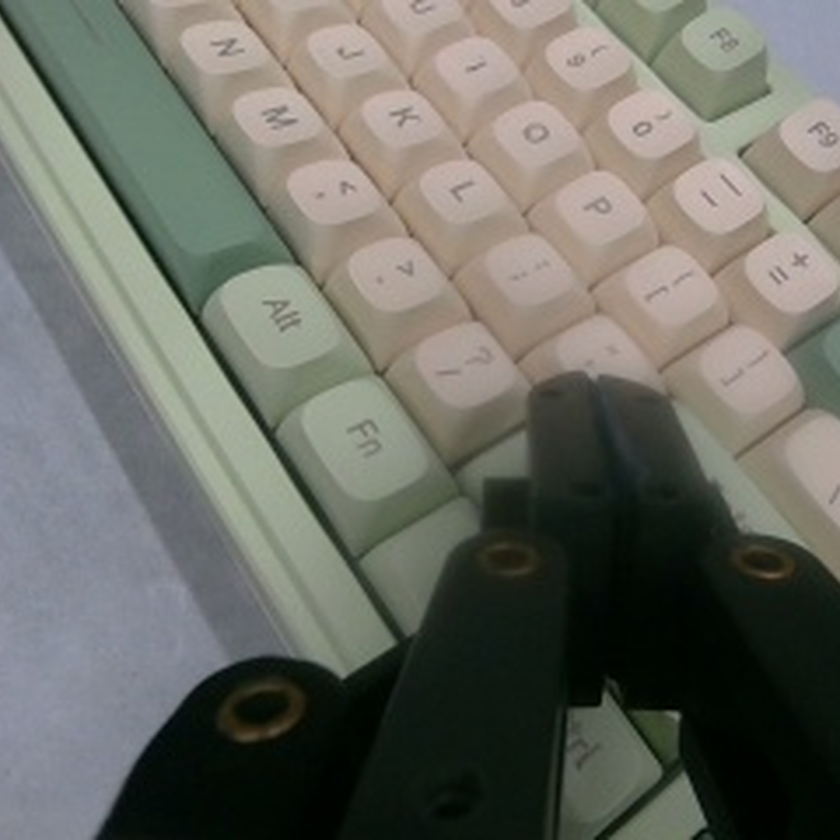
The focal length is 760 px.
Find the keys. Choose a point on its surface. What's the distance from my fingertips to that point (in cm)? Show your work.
Where the fingertips would meet: at (587, 464), depth ~ 11.2 cm
Keys: at (558, 264), depth ~ 12.5 cm
Forward = object depth - fingertip depth = 12.5 - 11.2 = 1.3 cm
Right of the fingertips ~ -0.4 cm
Down from the fingertips ~ -3.2 cm
Distance = sqrt(forward**2 + right**2 + down**2) = sqrt(1.3**2 + (-0.4)**2 + (-3.2)**2) = 3.5 cm
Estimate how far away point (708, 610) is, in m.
0.070
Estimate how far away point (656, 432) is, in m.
0.088
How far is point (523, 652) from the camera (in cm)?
6.1
